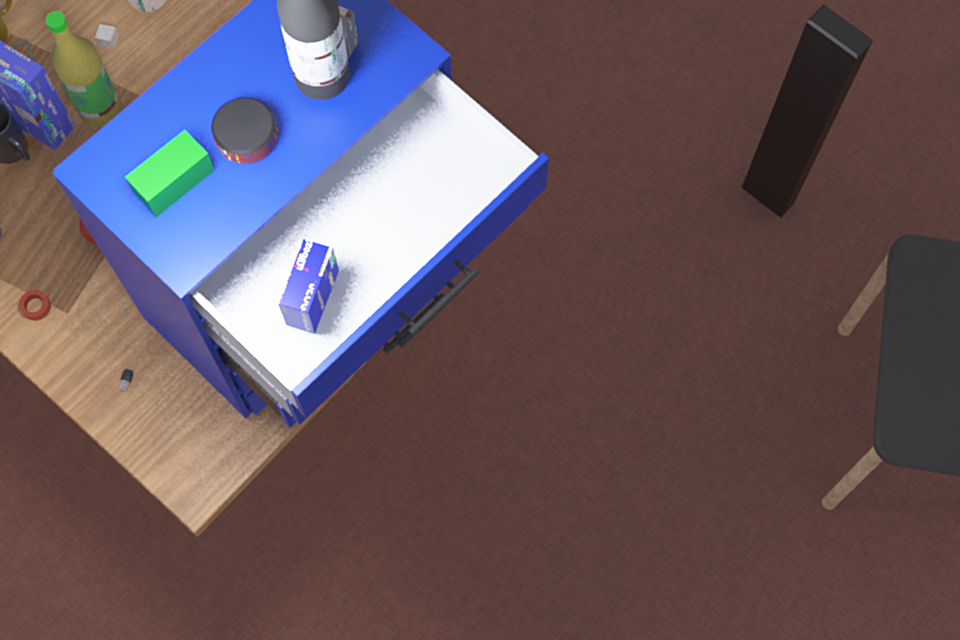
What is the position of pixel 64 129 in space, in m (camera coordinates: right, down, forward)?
(-0.727, -0.333, 2.601)

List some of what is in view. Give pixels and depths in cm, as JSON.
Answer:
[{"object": "box", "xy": [308, 286], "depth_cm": 194.8}, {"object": "mug", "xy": [11, 139], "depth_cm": 252.3}]

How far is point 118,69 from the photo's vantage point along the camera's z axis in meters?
2.669

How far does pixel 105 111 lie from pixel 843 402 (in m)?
1.597

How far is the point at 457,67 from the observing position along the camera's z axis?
3.375m

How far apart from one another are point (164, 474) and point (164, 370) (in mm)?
178

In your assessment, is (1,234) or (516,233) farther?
(516,233)

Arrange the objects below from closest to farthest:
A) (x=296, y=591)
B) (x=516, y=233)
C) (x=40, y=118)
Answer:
(x=40, y=118), (x=296, y=591), (x=516, y=233)

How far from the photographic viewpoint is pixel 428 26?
3.411 m

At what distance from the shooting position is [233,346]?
6.707 feet

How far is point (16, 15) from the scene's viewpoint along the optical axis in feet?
8.880

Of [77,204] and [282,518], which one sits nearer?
[77,204]

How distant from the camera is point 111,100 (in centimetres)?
257.8

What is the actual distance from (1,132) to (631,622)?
1506 millimetres

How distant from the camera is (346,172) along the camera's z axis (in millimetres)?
2097

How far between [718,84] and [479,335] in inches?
31.80

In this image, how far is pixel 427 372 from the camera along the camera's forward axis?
3.129 metres

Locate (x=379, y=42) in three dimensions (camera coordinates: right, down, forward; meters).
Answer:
(-0.138, -0.382, 2.045)
